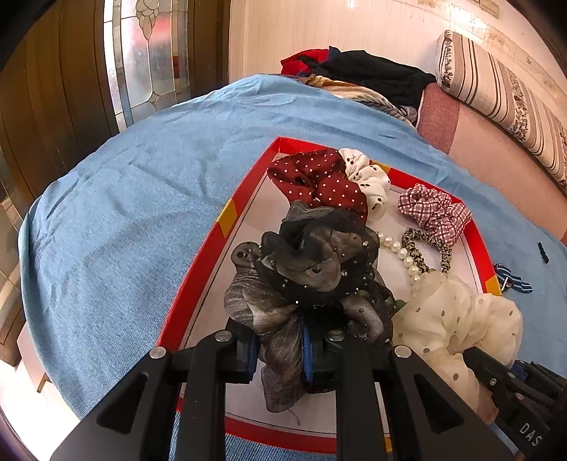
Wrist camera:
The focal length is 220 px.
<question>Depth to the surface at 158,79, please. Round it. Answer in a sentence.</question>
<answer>I'd say 22 inches.</answer>
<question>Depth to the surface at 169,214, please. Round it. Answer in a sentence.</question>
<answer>I'd say 7 inches.</answer>
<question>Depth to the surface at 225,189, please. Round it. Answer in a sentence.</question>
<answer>I'd say 8 inches.</answer>
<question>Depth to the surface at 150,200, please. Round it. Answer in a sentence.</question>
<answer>I'd say 8 inches.</answer>
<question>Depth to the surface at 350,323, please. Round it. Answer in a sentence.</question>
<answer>I'd say 3 inches.</answer>
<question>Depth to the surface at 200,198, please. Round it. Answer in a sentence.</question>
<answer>I'd say 8 inches.</answer>
